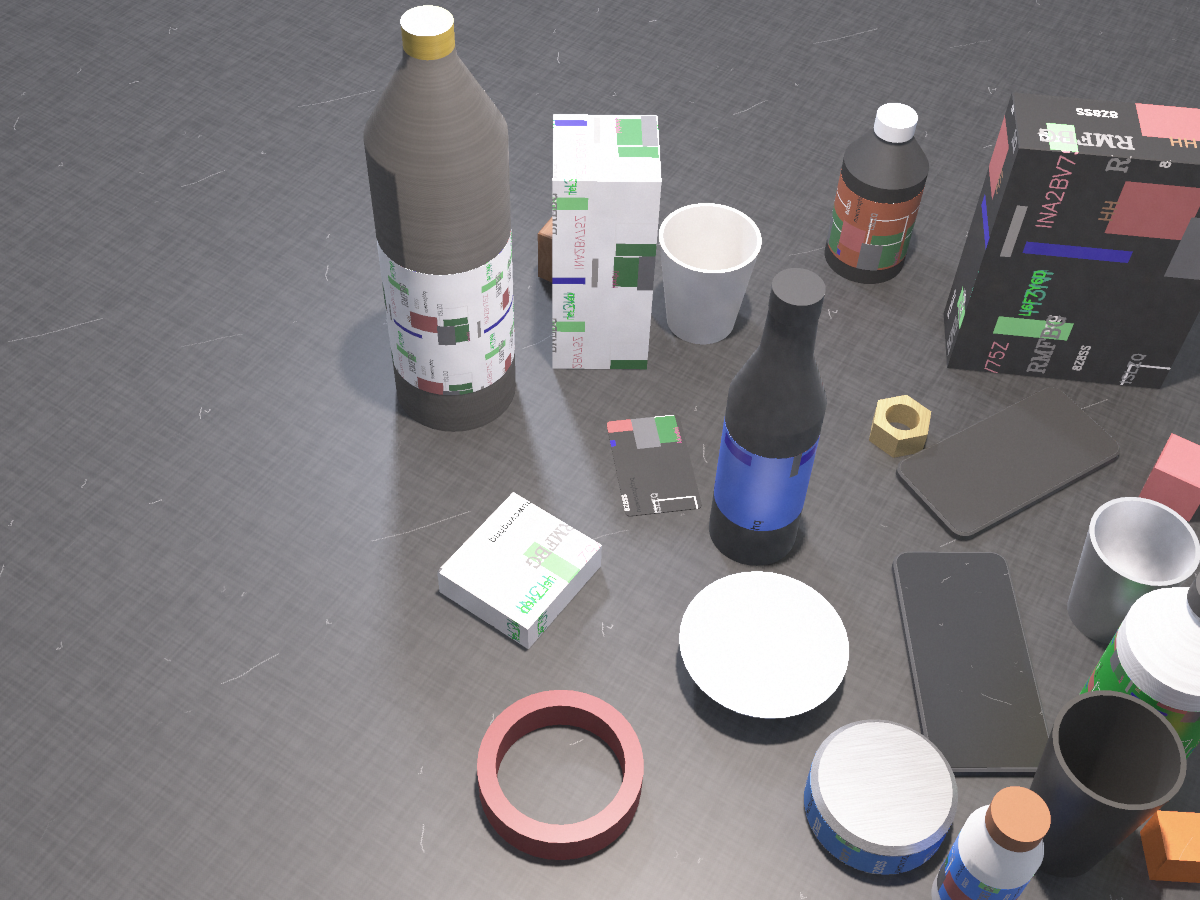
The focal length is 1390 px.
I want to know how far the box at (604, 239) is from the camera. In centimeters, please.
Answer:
94.1cm
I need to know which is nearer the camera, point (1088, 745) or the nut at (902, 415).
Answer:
point (1088, 745)
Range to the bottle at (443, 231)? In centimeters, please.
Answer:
85.2cm
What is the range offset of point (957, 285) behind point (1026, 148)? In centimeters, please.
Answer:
15.4cm
